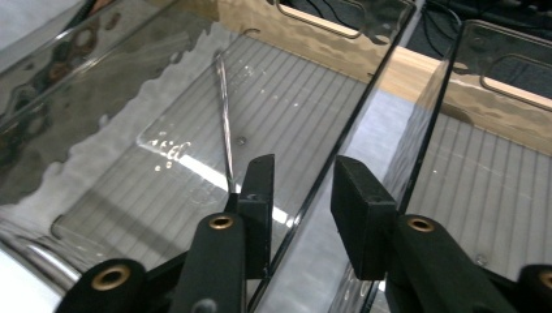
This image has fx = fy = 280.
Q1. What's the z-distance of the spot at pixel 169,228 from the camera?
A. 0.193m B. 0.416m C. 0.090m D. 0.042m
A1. A.

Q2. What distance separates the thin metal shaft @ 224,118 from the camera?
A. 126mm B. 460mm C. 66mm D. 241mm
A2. D.

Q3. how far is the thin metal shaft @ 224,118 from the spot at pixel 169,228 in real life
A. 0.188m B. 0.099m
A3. B.

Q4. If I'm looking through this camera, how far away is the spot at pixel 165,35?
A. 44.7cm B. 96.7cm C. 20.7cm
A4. C.

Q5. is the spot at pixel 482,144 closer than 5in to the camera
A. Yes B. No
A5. B.

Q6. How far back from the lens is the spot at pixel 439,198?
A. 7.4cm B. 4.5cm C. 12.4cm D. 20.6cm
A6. D.

